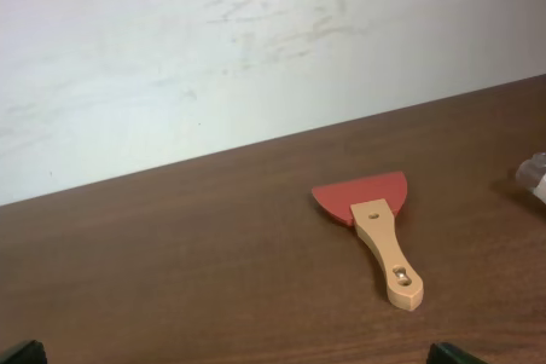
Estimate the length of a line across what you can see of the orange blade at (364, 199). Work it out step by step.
Actual size ~ 8.6 cm
Endpoints: (324, 208), (406, 191)
Size in the image = sqrt((406 - 324)**2 + (208 - 191)**2) = 84 px
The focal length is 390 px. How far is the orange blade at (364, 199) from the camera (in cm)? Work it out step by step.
Distance from the camera = focal length * actual size / size in the image = 390 * 8.6 / 84 = 39.9 cm
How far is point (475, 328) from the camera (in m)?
0.266
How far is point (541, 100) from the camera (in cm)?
50.8
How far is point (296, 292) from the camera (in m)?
0.338
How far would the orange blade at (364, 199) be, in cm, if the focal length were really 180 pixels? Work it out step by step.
Distance from the camera = focal length * actual size / size in the image = 180 * 8.6 / 84 = 18.4 cm
